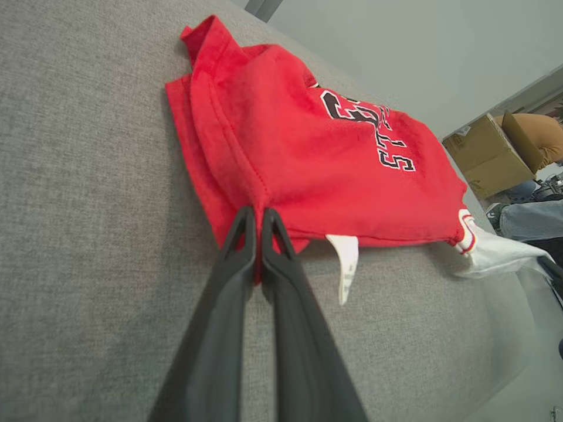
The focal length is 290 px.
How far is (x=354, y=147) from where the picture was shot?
22.3 cm

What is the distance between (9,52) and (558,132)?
2.135m

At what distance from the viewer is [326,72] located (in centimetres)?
35.2

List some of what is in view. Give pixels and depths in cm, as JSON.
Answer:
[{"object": "cardboard box", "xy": [484, 158], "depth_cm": 104.9}, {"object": "person", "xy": [542, 138], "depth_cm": 159.3}]

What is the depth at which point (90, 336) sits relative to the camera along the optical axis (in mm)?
102

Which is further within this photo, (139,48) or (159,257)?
(139,48)

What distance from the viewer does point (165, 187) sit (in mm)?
144

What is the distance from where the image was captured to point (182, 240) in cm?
13.9

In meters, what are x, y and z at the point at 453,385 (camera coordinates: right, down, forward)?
(0.145, 0.149, 0.261)

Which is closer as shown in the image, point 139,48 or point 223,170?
point 223,170

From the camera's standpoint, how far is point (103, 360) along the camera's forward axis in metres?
0.102

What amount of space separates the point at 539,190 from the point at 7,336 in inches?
101.72

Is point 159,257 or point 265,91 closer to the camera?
point 159,257

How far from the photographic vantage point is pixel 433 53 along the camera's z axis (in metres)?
0.760

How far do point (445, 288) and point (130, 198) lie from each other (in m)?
0.296

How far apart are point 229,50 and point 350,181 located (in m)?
0.122

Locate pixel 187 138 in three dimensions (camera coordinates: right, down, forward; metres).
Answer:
(-0.054, -0.042, 0.158)

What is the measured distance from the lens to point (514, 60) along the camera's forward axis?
823mm
